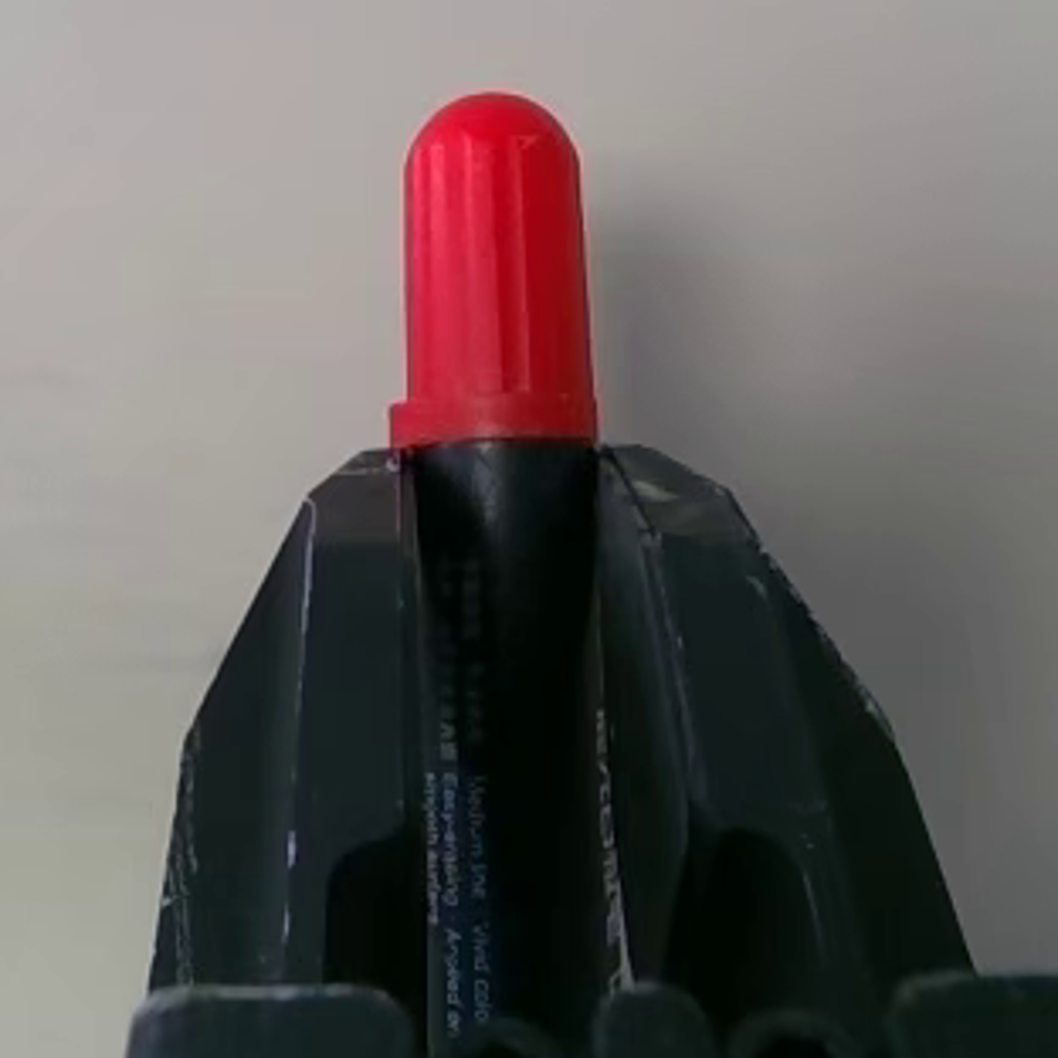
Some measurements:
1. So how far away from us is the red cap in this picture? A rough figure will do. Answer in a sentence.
The red cap sits about 5 in away.
